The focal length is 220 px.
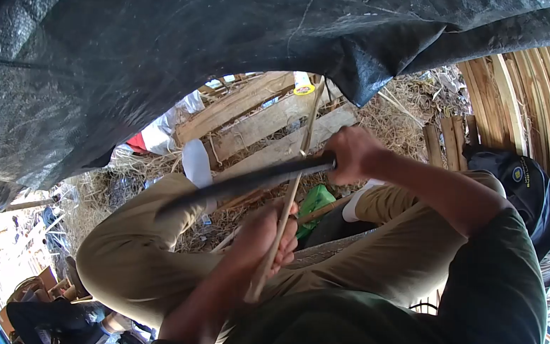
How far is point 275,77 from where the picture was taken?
749 mm

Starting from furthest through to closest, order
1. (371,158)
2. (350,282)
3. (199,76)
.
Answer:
(199,76) > (350,282) > (371,158)

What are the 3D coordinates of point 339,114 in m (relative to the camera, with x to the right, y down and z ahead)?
(0.230, -0.208, 0.740)

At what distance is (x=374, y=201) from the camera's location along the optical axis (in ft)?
1.916

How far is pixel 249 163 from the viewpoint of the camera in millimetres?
765

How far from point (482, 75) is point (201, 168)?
39.22 inches

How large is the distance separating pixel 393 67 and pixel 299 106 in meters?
0.406

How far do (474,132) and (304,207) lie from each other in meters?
0.809

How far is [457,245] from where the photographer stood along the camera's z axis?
292 mm

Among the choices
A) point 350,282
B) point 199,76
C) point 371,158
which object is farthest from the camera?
point 199,76

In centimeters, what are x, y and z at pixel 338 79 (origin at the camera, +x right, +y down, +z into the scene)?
(15.3, -22.7, 48.4)

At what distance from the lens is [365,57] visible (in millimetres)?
418

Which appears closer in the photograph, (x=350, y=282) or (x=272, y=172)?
(x=272, y=172)

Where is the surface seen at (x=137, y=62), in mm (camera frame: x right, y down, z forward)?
(-154, -121, 182)

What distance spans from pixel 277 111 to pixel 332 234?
48.1 cm

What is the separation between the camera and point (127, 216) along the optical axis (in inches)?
14.26

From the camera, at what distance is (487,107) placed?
422 mm

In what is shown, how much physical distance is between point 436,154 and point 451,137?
0.104m

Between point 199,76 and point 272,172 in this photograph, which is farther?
point 199,76

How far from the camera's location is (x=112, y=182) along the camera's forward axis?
48.64 inches

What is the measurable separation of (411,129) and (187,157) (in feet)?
3.611

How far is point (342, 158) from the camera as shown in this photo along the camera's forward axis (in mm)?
341
